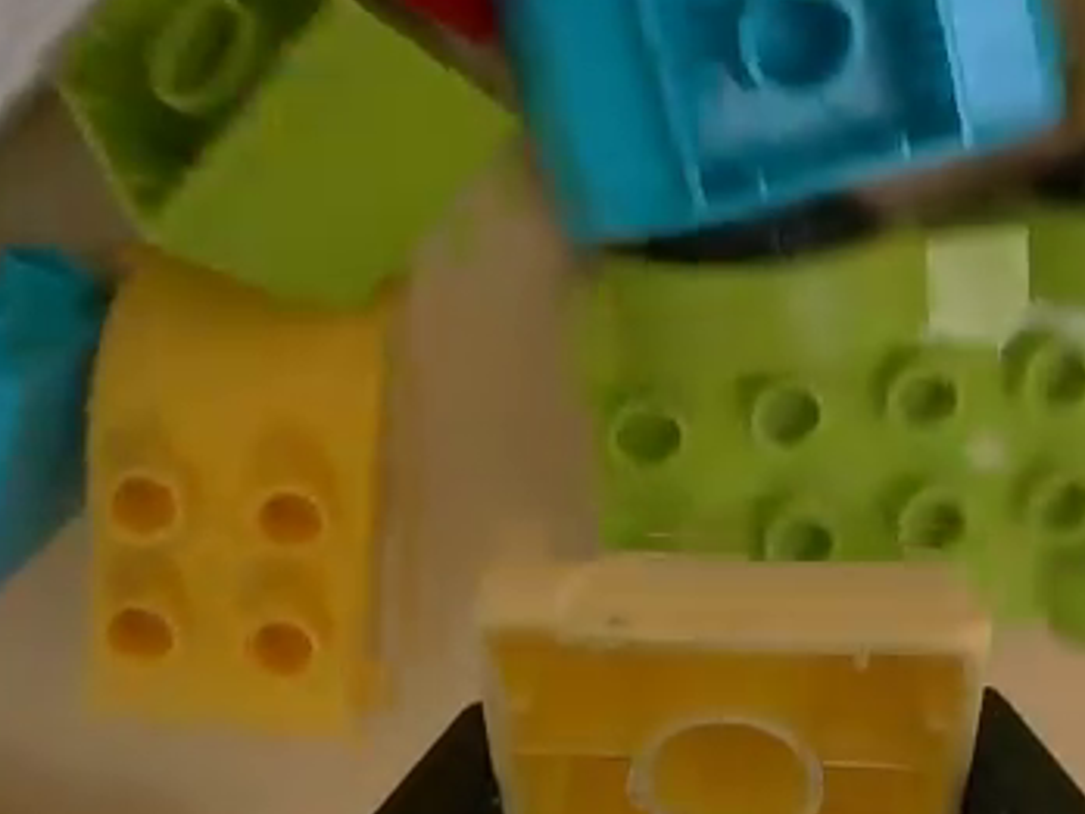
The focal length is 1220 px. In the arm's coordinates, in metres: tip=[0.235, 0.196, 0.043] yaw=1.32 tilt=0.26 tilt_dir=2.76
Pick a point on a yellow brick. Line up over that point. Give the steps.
Yellow brick: at (731, 640)
Going straight down, the gripper lands at: (731, 765)
Error right in the image ≈ -0.001 m
Error up in the image ≈ 0.019 m
Image right, in the arm's axes = (cos(yaw), sin(yaw)) = (cos(1.32), sin(1.32)) = (0.248, 0.969)
Image up, in the arm's axes = (-sin(yaw), cos(yaw)) = (-0.969, 0.248)
Move = error right * image right + error up * image up = -0.001 * (0.248, 0.969) + 0.019 * (-0.969, 0.248) = (-0.019, 0.004) m
Goal = tip + move = (0.235, 0.196) + (-0.019, 0.004) = (0.216, 0.200) m
Distance to move = sqrt((-0.019)^2 + 0.004^2) = 0.019 m
Lined up before moving (within 0.02 m)? 0.019 < 0.02, so yes
